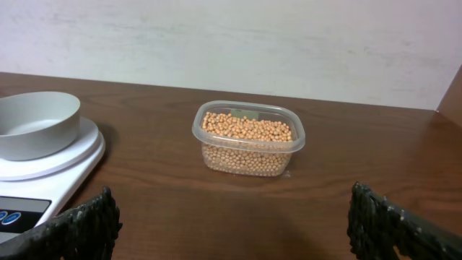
Does the tub at (249,141) fall inside a 30 centimetres radius around the gripper's fingertips?
yes
Given that the tub at (249,141) won't move, must the bowl at (36,123) go left or right to reach it?
right
